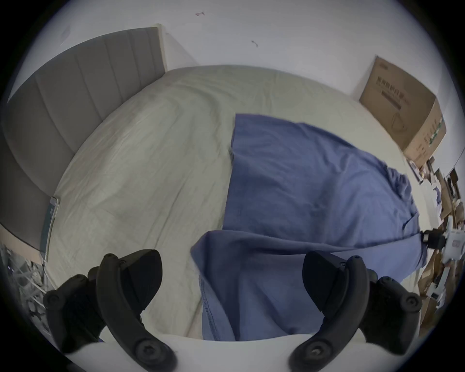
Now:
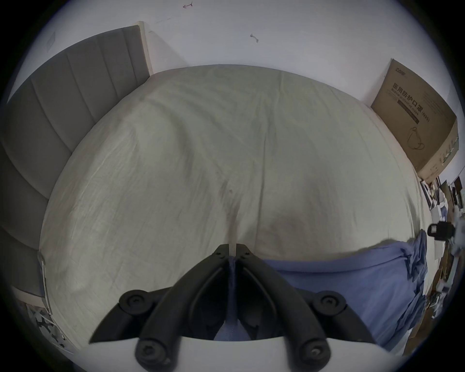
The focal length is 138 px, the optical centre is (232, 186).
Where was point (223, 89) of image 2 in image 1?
[234, 81]
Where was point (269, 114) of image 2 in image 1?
[267, 95]
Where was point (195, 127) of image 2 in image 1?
[220, 98]
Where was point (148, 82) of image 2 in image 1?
[164, 77]
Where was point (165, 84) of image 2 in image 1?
[186, 77]
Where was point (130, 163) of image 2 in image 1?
[176, 113]
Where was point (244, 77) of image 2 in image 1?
[248, 74]
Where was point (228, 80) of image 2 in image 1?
[236, 76]
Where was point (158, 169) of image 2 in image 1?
[199, 114]
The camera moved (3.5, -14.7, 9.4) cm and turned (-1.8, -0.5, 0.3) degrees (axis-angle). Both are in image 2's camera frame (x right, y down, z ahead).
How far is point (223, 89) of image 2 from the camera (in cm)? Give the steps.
Match in image 1: (234, 81)
Lens distortion: too large to triangulate
Depth ≈ 32.4 cm
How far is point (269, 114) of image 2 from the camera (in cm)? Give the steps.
Match in image 1: (267, 95)
Lens distortion: too large to triangulate
Depth ≈ 25.8 cm
